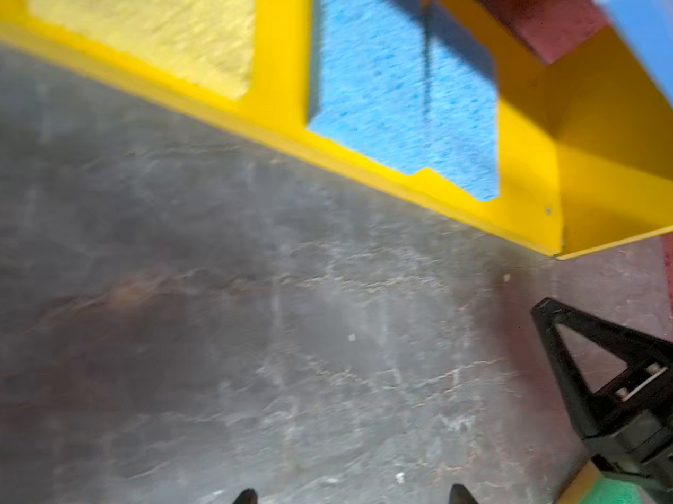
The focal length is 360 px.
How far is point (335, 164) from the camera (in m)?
0.206
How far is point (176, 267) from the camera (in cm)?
15.4
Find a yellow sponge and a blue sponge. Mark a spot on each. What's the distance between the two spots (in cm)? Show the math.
Yellow sponge: pixel (185, 29), depth ≈ 14.3 cm
Blue sponge: pixel (461, 67), depth ≈ 26.4 cm
Offset across the image ≈ 15.8 cm
Depth offset = 26.4 − 14.3 = 12.1 cm
Distance = √(offset across the image² + depth offset²) = √(15.8² + 12.1²) = 19.9 cm
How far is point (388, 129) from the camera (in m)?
0.205
